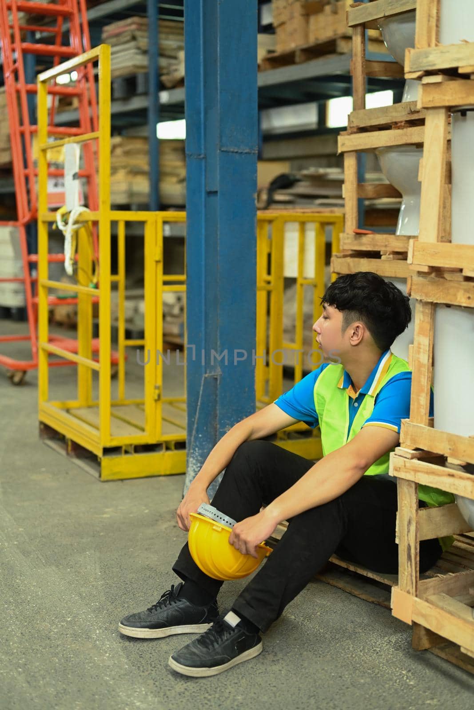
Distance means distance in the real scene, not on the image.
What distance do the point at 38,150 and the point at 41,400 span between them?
5.26 feet

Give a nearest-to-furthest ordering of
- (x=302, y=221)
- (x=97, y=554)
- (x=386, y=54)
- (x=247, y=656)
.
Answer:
(x=247, y=656) → (x=97, y=554) → (x=302, y=221) → (x=386, y=54)

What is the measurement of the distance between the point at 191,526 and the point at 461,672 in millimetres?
974

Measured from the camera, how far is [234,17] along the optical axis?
159 inches

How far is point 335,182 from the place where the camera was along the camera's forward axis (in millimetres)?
7930

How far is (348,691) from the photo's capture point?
258 cm

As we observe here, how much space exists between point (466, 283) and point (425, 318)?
21 cm

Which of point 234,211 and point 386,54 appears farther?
point 386,54

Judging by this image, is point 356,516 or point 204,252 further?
point 204,252

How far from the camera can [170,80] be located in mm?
8812

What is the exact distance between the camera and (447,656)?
274 cm

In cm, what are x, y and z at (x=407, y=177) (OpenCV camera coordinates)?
(72, -75, 363)

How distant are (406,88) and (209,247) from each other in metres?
1.21

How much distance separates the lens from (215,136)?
415 centimetres

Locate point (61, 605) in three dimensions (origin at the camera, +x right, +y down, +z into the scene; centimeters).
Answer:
(-65, 93, 318)

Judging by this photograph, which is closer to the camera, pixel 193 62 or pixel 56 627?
pixel 56 627

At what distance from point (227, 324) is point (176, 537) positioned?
1.07m

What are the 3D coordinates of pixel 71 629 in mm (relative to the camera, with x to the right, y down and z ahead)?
(-577, 956, 2992)

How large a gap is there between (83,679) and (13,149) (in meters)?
5.95

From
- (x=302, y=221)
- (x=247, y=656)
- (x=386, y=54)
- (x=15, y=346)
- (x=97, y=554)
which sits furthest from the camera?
(x=15, y=346)

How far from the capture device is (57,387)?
741cm

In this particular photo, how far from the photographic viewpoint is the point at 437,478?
2.53m

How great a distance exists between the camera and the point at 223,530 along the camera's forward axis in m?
2.78
